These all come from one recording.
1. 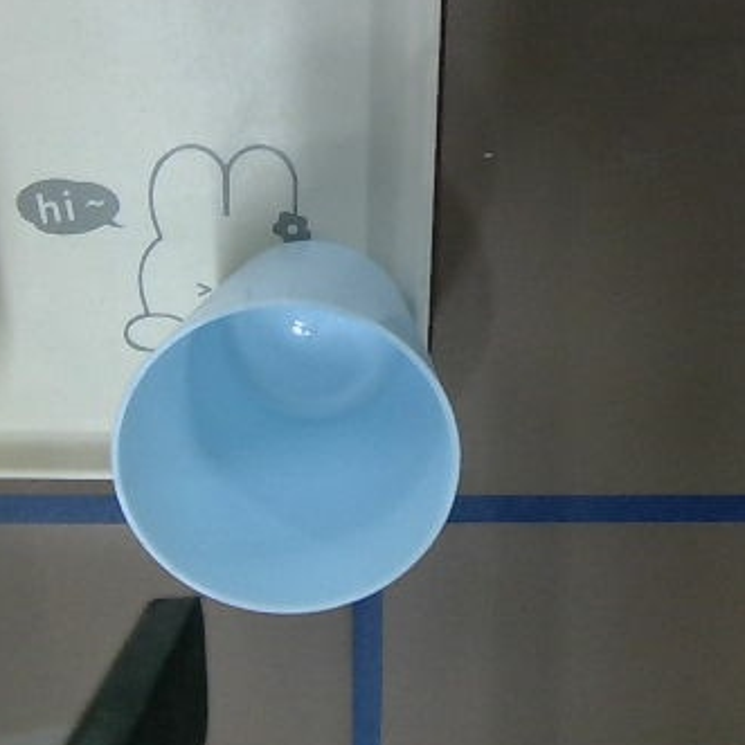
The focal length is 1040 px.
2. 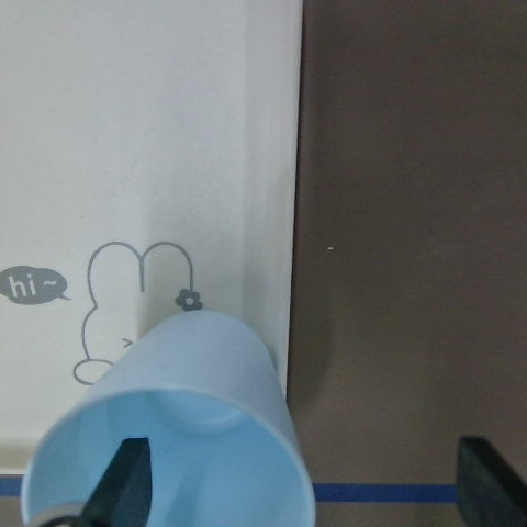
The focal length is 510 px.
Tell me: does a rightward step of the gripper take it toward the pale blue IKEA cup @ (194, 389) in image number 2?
No
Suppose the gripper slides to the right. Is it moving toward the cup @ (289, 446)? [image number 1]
No
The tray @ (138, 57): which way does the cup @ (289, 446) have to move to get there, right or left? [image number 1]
left
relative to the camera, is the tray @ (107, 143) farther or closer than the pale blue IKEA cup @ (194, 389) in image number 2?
farther
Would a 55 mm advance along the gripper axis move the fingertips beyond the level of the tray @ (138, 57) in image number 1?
No
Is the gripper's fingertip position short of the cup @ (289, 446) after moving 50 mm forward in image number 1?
Yes
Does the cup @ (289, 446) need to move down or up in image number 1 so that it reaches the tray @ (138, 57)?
up
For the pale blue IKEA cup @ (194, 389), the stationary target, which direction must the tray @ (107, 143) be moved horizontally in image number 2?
right
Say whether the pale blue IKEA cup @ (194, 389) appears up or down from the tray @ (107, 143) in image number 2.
down
